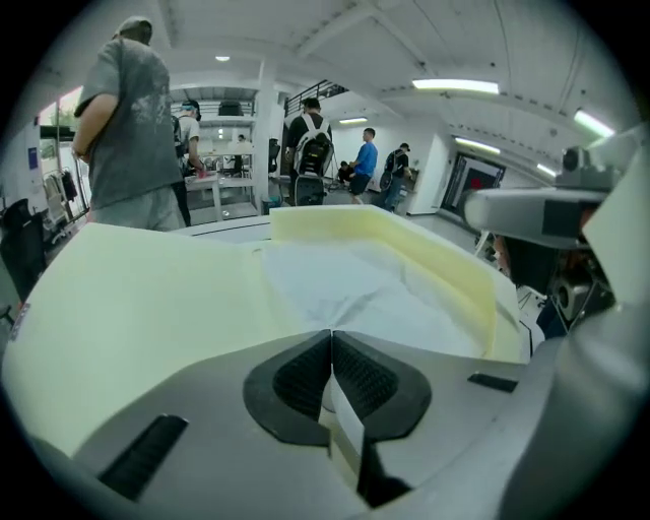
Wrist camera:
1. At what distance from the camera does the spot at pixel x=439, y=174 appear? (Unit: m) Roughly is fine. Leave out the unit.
3.71
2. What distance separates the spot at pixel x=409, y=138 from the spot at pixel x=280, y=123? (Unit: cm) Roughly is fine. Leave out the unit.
339
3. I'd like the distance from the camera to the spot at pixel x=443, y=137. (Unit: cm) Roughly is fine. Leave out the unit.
288
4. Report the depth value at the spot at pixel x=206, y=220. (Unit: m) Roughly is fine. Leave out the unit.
1.72
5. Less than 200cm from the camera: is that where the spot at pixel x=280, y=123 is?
no
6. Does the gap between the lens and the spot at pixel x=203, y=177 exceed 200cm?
no
